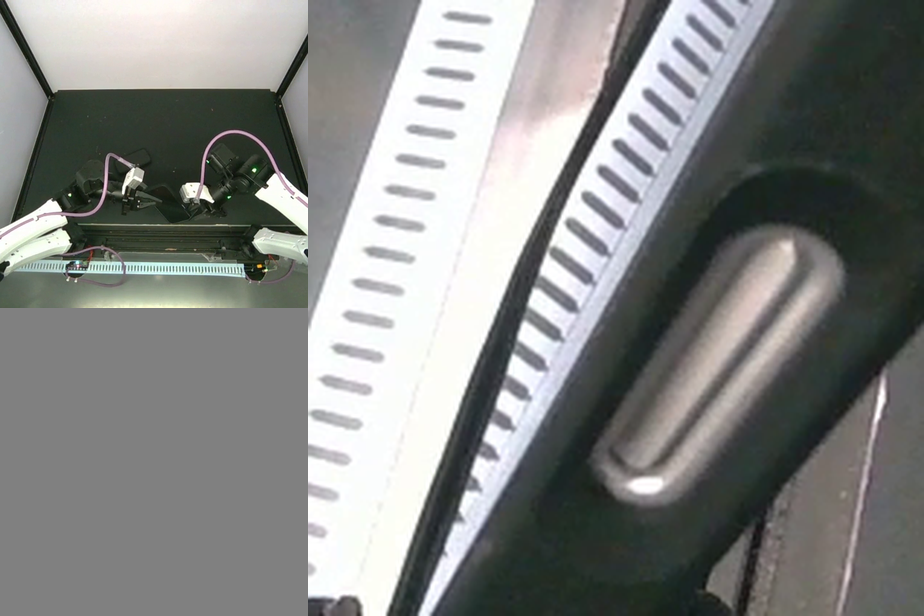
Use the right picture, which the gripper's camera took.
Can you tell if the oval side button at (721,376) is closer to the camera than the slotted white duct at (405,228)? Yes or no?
Yes
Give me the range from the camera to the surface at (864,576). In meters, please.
Around 0.315 m
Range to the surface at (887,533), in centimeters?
Around 31.7 cm
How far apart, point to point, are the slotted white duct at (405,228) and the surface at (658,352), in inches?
Around 12.1 in
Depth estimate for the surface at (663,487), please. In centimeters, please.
Around 6.8 cm
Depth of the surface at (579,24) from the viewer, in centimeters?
Around 37.7 cm
